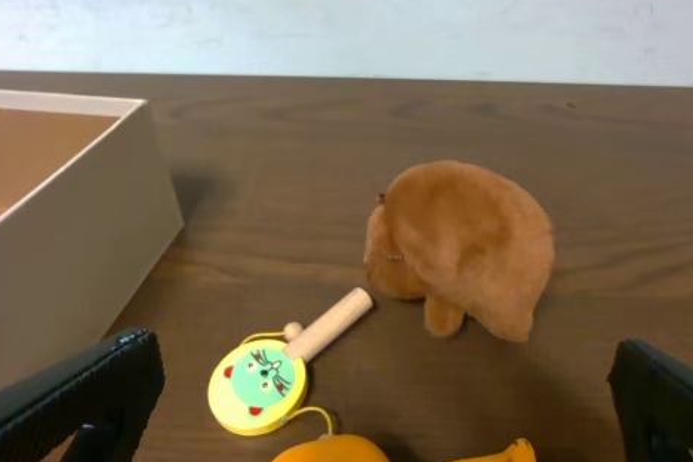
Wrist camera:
Getting the plush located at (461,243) to the square white cardboard box located at (49,219) means moving it which way on screen, right or left?

Left

Would the gripper's fingertips stop short of the square white cardboard box located at (49,219) on a forward move of 30 centimetres?

No

